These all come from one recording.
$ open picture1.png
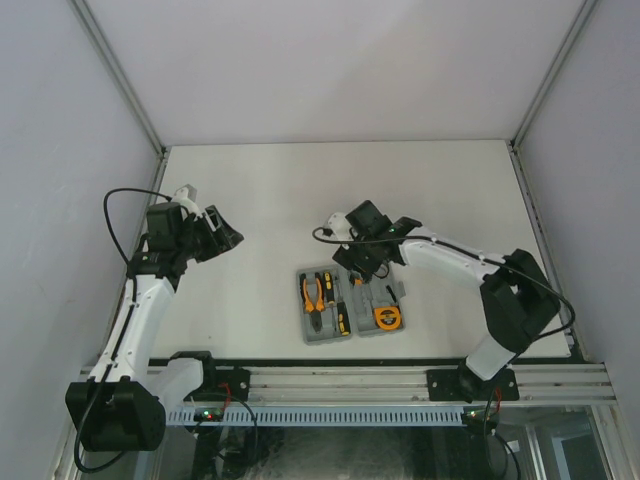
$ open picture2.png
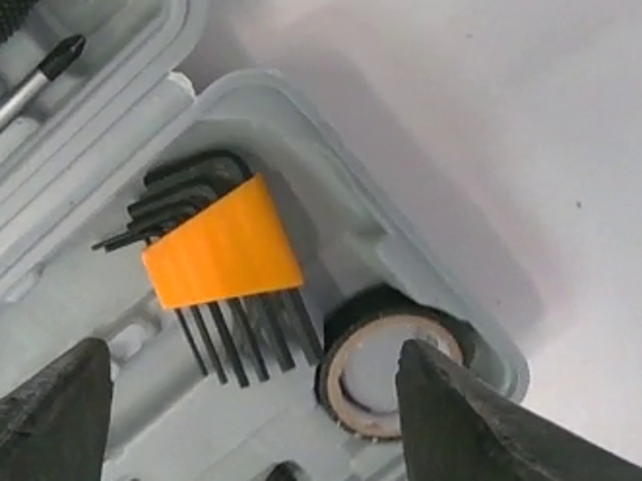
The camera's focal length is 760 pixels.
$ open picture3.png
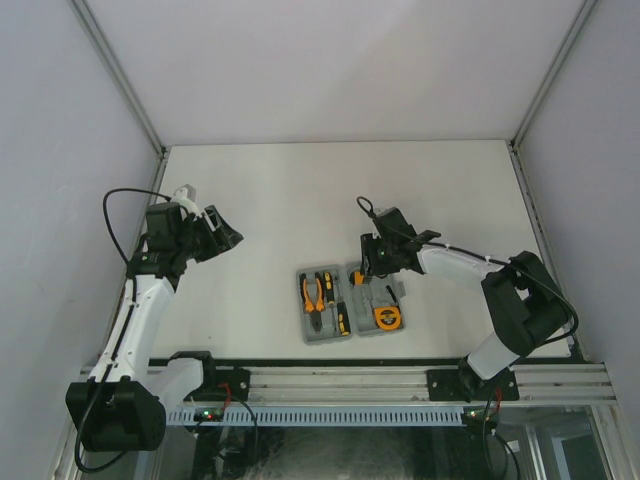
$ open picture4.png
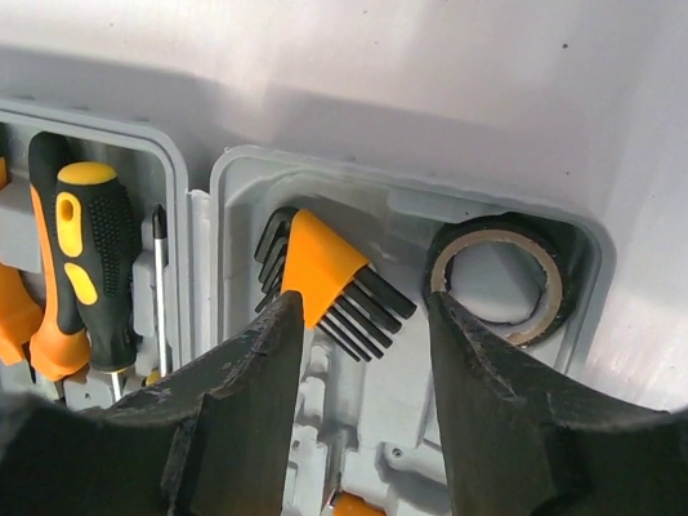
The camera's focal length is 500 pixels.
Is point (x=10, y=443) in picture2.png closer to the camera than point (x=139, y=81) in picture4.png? yes
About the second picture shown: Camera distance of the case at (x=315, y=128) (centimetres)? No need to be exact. 18
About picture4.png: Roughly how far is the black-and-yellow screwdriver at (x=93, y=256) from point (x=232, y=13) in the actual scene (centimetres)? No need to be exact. 9
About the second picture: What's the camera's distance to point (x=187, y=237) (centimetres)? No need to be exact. 19
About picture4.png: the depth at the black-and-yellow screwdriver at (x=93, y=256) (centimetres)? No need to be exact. 18
